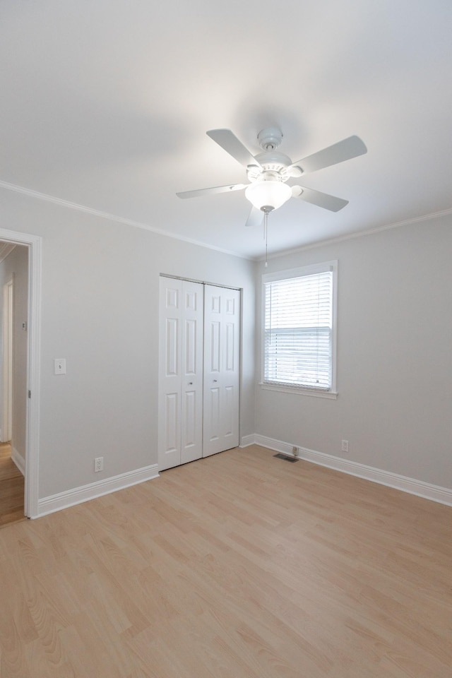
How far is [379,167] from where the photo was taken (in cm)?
212

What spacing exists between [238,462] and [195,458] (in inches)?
19.7

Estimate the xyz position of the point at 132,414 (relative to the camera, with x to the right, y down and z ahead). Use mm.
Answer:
(-919, 739, 3182)

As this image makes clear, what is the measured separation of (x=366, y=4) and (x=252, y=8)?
391mm

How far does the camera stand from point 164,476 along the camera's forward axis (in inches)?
132

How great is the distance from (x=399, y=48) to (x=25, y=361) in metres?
3.66

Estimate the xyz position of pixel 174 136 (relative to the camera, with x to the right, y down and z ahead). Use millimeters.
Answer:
(-289, -1141, 1826)

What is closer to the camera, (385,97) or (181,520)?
(385,97)

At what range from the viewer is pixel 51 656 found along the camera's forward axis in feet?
4.75

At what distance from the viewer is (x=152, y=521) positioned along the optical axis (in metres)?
2.52

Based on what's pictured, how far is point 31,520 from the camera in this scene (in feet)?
8.25

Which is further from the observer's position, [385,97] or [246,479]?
[246,479]

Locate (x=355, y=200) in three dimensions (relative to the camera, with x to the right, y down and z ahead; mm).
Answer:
(1056, -1125, 2639)

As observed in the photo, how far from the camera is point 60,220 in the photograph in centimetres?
270

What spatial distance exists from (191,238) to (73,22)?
243 centimetres

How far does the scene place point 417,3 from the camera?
110 cm

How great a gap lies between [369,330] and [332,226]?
3.69 ft

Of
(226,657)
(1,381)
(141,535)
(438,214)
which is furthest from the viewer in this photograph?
(1,381)

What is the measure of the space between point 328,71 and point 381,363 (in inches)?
102

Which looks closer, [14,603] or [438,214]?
[14,603]

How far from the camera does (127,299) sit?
10.3ft

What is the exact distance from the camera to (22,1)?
44.4 inches

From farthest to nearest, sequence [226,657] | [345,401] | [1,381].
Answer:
[1,381]
[345,401]
[226,657]
